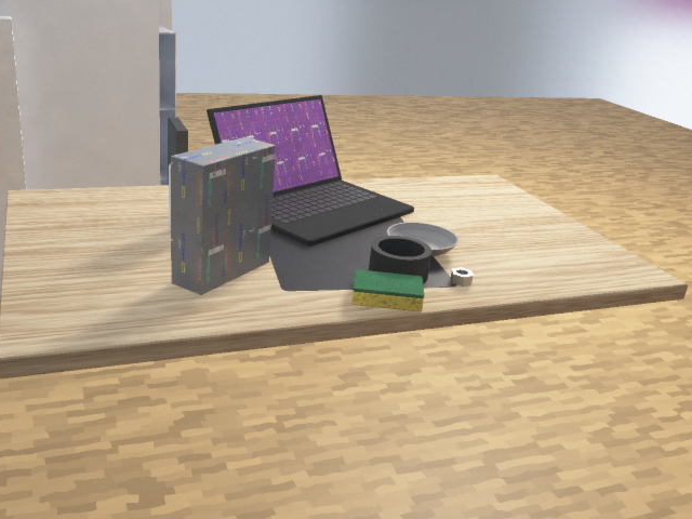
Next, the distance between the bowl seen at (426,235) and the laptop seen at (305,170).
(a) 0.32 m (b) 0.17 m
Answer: a
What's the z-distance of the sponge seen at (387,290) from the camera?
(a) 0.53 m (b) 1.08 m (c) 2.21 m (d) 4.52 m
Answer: b
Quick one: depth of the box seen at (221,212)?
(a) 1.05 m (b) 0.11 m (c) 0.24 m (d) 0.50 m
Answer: a
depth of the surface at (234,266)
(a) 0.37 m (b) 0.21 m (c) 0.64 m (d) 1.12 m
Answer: d
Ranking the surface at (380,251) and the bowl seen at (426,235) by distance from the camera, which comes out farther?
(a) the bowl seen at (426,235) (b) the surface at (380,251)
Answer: a
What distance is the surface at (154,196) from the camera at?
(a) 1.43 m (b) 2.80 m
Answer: a
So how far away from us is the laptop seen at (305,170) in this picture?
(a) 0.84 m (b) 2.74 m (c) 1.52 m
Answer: c
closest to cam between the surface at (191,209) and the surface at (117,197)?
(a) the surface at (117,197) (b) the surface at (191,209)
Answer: b
